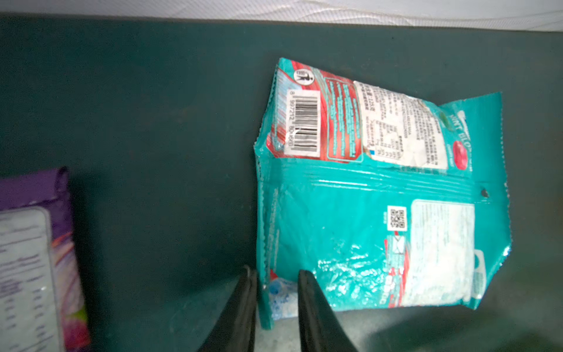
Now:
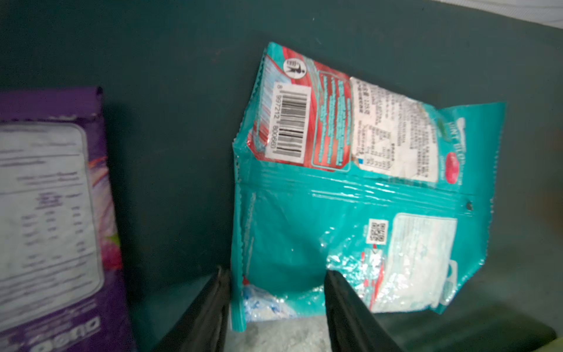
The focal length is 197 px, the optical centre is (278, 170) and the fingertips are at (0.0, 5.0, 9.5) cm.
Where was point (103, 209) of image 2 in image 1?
[66, 286]
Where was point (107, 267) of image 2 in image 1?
[71, 346]
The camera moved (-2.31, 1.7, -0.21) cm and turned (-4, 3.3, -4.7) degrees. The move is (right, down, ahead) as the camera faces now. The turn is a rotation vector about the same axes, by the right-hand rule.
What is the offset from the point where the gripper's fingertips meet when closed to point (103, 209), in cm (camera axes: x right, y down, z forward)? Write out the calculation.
In image 1: (66, 286)
Lens distortion: small
With the camera's turn undone = (66, 286) rotated by (4, -3.3, 4.7) degrees = (40, 257)
Disparity in x = 40 - 103 = -63 px
Pixels from centre = 40 - 278 = -238 px
Depth = (focal length × move right - pixels from centre × move ahead) / disparity = (197 × (-2.31) - (-238) × (-0.21)) / (-63) = (-455.07 - 49.98) / (-63) = -505.05 / (-63) = 8.0 cm
Right of the camera = (x - centre x) × depth / focal length = (103 - 278) × 8.0 / 197 = -7.1 cm
Down from the camera = (y - centre y) × depth / focal length = (209 - 170) × 8.0 / 197 = 1.6 cm
From the fingertips = (right, down, depth) - fingertips = (-7.1, 1.6, 8.0) - (0.0, 5.0, 9.5) = (-7.1, -3.4, -1.5) cm
Would the fingertips close on that exact spot? no
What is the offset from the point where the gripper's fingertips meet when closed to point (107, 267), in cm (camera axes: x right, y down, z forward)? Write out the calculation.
In image 1: (71, 346)
Lens distortion: small
With the camera's turn undone = (71, 346) rotated by (4, -3.3, 4.7) degrees = (45, 315)
Disparity in x = 45 - 107 = -62 px
Pixels from centre = 45 - 278 = -233 px
Depth = (focal length × move right - pixels from centre × move ahead) / disparity = (197 × (-2.31) - (-233) × (-0.21)) / (-62) = (-455.07 - 48.93) / (-62) = -504 / (-62) = 8.1 cm
Right of the camera ≈ -7.1 cm
Down from the camera ≈ 3.7 cm
From the fingertips = (right, down, depth) - fingertips = (-7.1, 3.7, 8.1) - (0.0, 5.0, 9.5) = (-7.1, -1.3, -1.4) cm
Would the fingertips close on that exact spot? no
